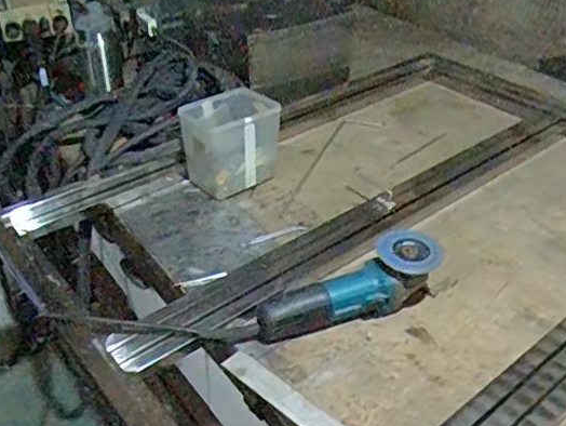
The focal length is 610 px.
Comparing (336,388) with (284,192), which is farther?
(284,192)

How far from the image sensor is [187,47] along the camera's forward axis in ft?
4.776

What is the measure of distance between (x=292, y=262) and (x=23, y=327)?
1039 millimetres

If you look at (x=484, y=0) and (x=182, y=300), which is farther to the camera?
(x=484, y=0)

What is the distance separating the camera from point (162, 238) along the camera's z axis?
110.7 centimetres

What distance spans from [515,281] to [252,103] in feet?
1.818

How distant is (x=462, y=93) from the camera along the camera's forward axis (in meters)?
1.543

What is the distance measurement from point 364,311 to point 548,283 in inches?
12.37

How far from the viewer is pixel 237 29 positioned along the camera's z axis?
1.341m

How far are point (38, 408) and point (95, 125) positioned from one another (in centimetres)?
86.8

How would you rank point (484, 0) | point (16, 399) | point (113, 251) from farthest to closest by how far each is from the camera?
point (484, 0), point (16, 399), point (113, 251)

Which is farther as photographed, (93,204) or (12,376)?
(12,376)

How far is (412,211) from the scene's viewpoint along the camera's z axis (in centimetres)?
110.1

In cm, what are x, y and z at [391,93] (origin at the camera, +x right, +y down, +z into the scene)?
(26.6, -29.3, 149.8)

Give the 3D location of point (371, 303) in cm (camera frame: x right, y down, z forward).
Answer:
(12.8, 13.2, 88.7)

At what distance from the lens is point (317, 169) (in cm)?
123.0

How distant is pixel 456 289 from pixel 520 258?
14.9 cm

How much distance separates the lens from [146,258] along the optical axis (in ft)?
3.810

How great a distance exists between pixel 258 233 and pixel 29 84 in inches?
30.44

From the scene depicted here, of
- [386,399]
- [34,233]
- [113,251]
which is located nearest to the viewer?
[386,399]

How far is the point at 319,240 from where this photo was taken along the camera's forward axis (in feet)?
3.368

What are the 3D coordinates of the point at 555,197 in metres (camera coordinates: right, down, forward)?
(0.524, -0.030, 1.180)

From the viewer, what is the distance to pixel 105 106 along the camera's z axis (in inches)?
49.07
